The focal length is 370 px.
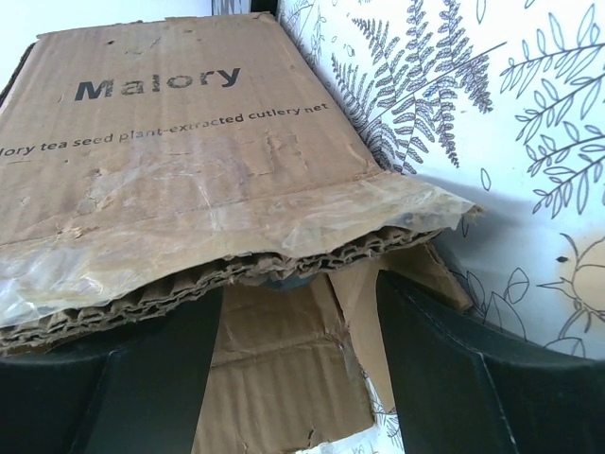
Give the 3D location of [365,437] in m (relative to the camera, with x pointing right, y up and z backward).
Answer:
(0.036, -0.120, -0.215)

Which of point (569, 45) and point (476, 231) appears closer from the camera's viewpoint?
point (569, 45)

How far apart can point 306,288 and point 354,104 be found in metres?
0.11

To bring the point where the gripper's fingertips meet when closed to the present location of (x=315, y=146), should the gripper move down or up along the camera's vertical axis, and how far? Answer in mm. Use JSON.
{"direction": "up", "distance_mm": 55}

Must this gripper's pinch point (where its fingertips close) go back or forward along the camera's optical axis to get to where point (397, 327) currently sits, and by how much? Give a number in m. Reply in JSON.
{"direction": "back", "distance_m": 0.033}

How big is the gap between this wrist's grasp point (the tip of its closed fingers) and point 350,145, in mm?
59

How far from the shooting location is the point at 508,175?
95 millimetres

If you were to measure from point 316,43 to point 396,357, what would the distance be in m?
0.18

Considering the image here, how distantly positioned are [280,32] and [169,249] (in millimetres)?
211

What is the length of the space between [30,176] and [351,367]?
0.17m

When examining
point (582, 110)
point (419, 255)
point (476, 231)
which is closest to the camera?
point (582, 110)

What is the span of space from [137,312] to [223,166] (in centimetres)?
7.7

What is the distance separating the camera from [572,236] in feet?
0.26

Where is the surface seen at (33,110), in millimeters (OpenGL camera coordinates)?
(-131, 59, -178)

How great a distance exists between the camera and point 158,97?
0.19m

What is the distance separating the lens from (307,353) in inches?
8.02

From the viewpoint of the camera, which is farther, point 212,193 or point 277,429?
point 277,429

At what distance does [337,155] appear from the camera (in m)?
0.15

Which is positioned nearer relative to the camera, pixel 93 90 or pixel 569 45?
pixel 569 45

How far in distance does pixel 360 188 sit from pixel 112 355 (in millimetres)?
87

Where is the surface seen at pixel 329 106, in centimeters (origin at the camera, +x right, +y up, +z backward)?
(1.3, 6.1, -18.1)

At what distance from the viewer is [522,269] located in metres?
0.09

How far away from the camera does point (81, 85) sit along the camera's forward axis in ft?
0.64

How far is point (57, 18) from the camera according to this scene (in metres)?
0.73

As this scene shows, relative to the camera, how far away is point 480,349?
73mm

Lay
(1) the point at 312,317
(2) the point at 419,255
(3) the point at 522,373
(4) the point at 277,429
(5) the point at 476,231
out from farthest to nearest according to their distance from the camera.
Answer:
(1) the point at 312,317 → (4) the point at 277,429 → (2) the point at 419,255 → (5) the point at 476,231 → (3) the point at 522,373

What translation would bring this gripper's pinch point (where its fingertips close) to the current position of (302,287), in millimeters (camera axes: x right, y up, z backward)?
(1, -14, -73)
